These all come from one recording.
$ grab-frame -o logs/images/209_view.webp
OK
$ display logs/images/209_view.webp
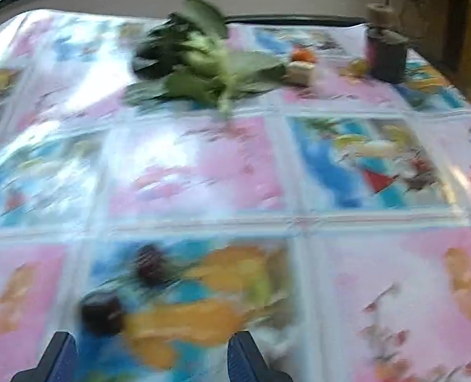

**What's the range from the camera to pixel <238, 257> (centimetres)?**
around 21.4 centimetres

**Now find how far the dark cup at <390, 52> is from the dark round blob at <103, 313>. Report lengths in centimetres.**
around 40.6 centimetres

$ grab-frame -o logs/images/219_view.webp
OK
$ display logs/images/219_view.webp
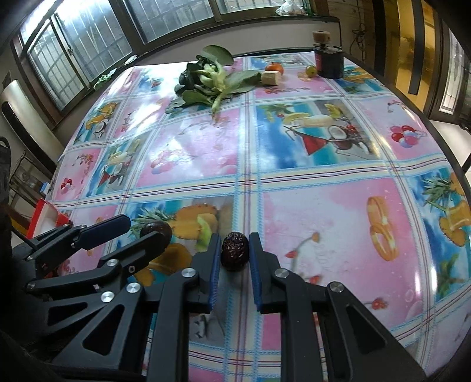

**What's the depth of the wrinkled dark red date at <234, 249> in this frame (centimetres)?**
around 11.2 centimetres

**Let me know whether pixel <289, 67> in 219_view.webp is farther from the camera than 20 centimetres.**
yes

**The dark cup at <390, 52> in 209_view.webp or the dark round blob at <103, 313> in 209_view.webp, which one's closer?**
the dark round blob

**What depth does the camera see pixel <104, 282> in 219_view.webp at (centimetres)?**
around 6.9 centimetres

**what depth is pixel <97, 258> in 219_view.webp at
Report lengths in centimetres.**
around 15.5 centimetres

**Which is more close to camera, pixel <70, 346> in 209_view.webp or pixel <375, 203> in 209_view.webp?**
pixel <70, 346> in 209_view.webp

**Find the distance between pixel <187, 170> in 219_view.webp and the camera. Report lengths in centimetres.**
around 19.0 centimetres

